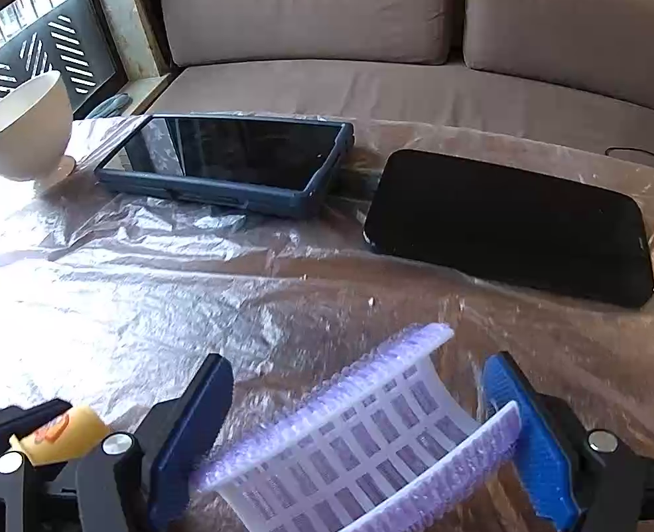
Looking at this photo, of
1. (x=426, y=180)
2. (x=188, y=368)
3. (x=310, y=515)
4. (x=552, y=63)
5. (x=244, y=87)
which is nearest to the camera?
(x=310, y=515)

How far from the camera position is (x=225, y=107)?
1.05 m

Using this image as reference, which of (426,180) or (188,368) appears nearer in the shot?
(188,368)

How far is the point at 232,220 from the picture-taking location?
19.9cm

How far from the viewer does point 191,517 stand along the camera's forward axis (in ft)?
0.40

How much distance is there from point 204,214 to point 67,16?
1.43m

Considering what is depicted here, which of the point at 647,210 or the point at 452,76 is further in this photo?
the point at 452,76

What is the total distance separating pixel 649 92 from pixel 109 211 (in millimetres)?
1315

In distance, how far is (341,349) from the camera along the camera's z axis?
6.02 inches

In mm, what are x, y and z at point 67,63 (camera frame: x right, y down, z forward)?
(-926, -695, 1093)

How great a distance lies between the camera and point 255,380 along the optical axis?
0.15 meters

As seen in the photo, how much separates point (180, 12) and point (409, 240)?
4.376 feet

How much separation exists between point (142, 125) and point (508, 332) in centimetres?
25.2

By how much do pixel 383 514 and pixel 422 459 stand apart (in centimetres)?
2.4

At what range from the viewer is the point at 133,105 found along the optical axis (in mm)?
1167

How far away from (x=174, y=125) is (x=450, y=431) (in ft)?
0.77

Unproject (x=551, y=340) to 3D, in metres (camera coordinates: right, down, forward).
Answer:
(0.088, 0.030, 0.142)

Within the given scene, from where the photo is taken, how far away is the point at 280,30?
42.46 inches

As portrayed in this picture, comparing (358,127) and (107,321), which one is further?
(358,127)

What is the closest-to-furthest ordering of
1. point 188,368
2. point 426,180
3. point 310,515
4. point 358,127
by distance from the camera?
point 310,515 < point 188,368 < point 426,180 < point 358,127

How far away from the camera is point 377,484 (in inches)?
3.28

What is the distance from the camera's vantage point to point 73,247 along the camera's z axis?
20.6cm

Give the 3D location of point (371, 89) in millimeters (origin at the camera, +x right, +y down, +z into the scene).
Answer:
(110, -464, 1008)
